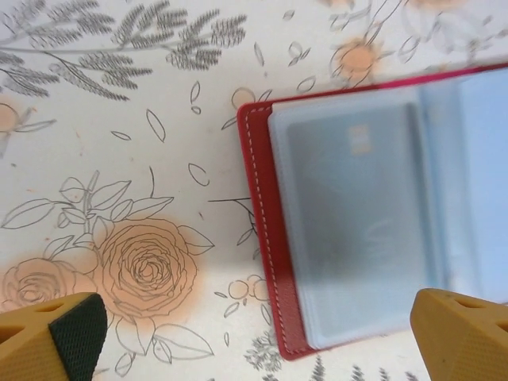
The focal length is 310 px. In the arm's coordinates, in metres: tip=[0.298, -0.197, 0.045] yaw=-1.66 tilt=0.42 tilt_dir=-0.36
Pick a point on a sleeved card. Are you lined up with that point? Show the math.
Sleeved card: pixel (349, 205)
Spot straight below the gripper: (247, 272)
Offset right in the image ≈ 0.040 m
Offset up in the image ≈ 0.027 m
Image right, in the arm's axes = (cos(yaw), sin(yaw)) = (cos(-1.66), sin(-1.66)) = (-0.089, -0.996)
Image up, in the arm's axes = (-sin(yaw), cos(yaw)) = (0.996, -0.089)
Move = offset right × image right + offset up × image up = 0.040 × (-0.089, -0.996) + 0.027 × (0.996, -0.089) = (0.023, -0.042) m
New position = tip + move = (0.298, -0.197) + (0.023, -0.042) = (0.321, -0.239) m
Length of the move = √(0.023² + (-0.042)²) = 0.048 m
Lined up (within 0.02 m)? 0.048 ≥ 0.02, so no
